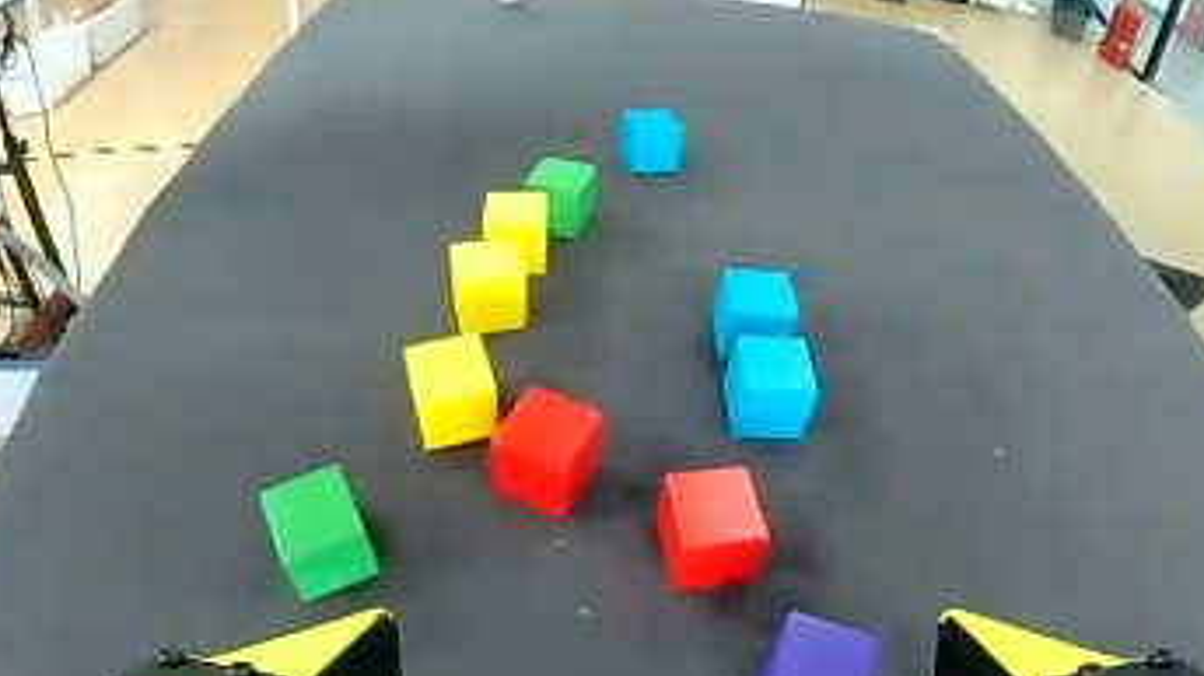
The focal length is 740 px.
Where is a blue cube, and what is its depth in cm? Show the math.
Location: (768, 369)
Edges: (771, 338), (771, 439)
Size in the image = 439 - 338 = 101 px
Real size ≈ 4.1 cm
Distance from the camera = focal length × real size / size in the image = 740 × 4.1 / 101 = 30.0 cm
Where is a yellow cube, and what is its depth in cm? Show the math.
Location: (449, 373)
Edges: (443, 341), (465, 444)
Size in the image = √((465 - 443)² + (444 - 341)²) = 105 px
Real size ≈ 4.0 cm
Distance from the camera = focal length × real size / size in the image = 740 × 4.0 / 105 = 28.2 cm
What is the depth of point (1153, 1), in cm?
354.3
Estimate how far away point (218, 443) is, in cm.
25.6
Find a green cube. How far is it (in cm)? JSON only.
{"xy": [316, 530], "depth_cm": 20.7}
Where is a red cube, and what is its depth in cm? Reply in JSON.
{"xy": [715, 537], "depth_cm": 23.1}
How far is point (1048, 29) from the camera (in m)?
4.04
